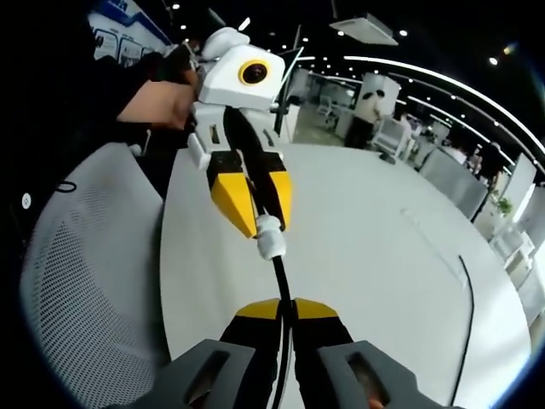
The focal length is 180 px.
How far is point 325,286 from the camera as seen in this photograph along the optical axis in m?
0.24

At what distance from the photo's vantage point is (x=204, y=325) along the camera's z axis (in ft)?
0.56

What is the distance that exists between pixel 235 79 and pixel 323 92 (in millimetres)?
5507

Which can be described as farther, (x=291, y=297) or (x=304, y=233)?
(x=304, y=233)

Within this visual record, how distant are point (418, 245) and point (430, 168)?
2.667 feet

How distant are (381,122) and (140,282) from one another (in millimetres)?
3155

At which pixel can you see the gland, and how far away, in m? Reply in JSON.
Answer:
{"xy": [266, 238], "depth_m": 0.123}

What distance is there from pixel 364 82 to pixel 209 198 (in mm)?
6146

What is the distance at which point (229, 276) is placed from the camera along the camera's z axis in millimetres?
230

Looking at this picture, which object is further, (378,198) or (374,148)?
(374,148)

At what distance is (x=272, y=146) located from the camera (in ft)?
0.54

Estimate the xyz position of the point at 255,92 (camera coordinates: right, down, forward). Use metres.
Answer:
(-0.026, -0.123, 0.156)

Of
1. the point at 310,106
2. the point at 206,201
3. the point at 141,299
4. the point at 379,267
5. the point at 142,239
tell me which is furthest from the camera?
the point at 310,106

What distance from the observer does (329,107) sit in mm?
3917

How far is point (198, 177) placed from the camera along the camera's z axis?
0.40m

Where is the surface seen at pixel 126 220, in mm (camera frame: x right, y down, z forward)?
(-233, 13, 201)

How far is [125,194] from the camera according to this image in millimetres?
212

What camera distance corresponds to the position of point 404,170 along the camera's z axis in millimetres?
778

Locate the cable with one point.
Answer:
(280, 282)
